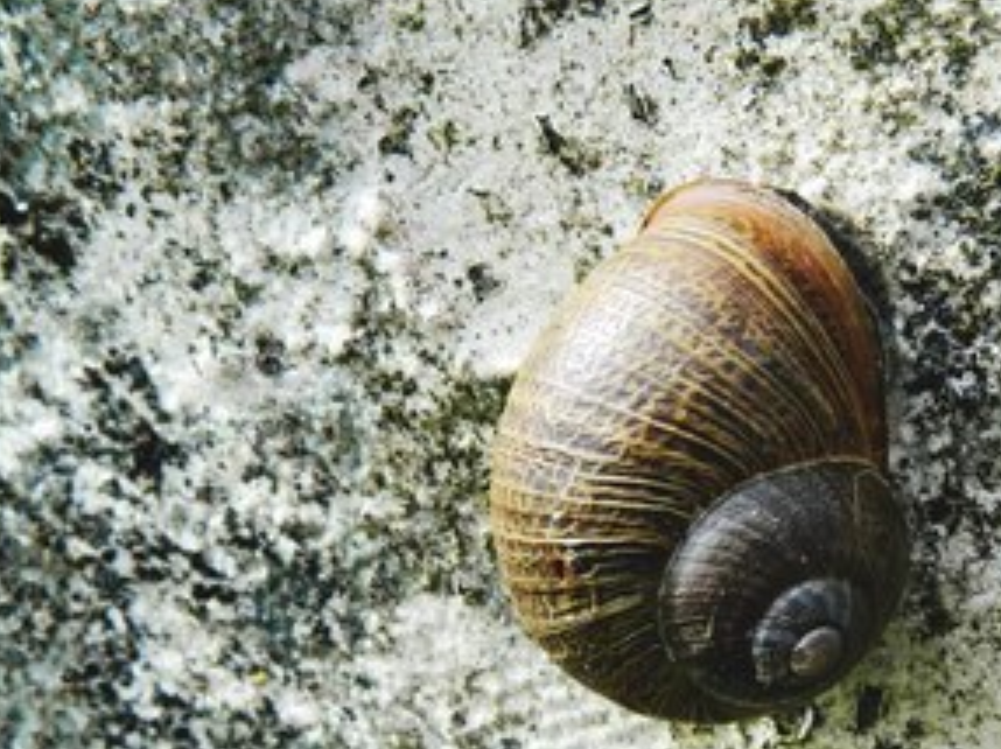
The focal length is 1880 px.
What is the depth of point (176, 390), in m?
0.131
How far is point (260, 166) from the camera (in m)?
0.127
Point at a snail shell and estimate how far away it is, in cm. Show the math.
Pixel: (701, 463)
Endpoints: (687, 715), (722, 183)
Size in pixels = √((722 - 687)² + (715 - 183)²) = 533 px
Real size ≈ 3.1 cm
Distance = focal length · real size / size in pixels = 1880 · 3.1 / 533 = 10.9 cm
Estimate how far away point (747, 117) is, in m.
0.121
